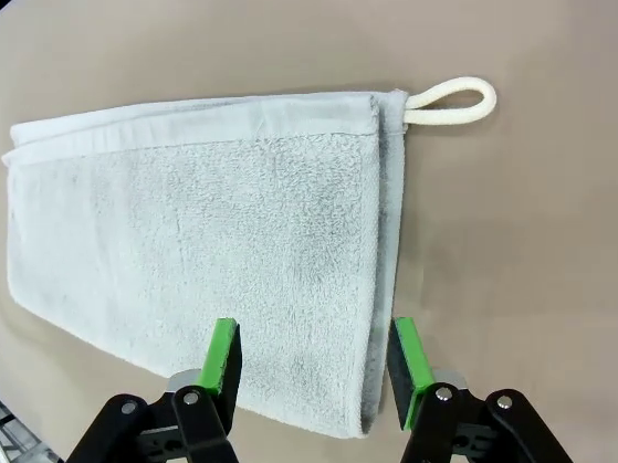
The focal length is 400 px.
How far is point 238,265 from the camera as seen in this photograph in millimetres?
211

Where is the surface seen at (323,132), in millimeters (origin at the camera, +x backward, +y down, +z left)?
(-174, -44, -6)

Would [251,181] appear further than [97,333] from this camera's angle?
No

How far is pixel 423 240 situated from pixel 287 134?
0.256 feet

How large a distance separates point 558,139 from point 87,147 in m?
0.281

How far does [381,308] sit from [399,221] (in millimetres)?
41

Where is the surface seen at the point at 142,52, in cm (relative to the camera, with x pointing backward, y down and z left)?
(-21.6, -11.1, 10.2)

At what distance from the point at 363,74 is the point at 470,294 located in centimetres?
10.6

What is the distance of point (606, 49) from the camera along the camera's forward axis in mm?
117

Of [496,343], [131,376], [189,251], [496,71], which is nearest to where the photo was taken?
[496,71]

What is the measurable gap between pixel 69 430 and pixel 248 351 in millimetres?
349

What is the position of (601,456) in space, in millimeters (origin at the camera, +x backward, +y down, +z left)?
(-142, 115, -152)

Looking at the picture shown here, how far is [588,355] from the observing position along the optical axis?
142mm

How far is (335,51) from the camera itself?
167 millimetres

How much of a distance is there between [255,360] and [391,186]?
0.407 feet

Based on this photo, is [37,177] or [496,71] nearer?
[496,71]

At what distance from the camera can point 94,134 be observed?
0.802 feet

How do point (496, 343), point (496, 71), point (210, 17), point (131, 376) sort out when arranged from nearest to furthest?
point (496, 71), point (496, 343), point (210, 17), point (131, 376)

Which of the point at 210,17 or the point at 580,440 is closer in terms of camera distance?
the point at 580,440

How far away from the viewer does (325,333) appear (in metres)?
0.195

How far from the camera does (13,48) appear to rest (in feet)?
0.949

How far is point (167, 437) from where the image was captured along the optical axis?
9.2 centimetres

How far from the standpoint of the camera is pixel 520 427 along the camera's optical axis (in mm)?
83
